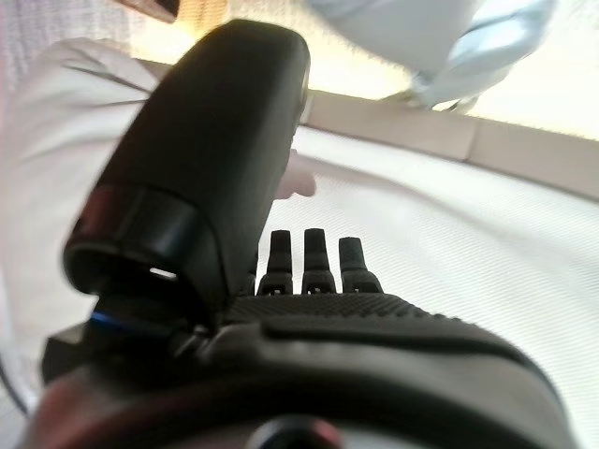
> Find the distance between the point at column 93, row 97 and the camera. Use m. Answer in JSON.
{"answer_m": 0.481}
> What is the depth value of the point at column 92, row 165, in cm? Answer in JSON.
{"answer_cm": 42.2}
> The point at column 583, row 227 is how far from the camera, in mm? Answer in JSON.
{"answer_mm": 280}
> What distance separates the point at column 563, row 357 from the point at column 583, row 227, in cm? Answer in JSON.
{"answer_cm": 13.6}
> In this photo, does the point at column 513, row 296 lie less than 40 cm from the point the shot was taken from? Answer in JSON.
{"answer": true}
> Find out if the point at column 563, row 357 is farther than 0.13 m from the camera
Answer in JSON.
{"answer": true}
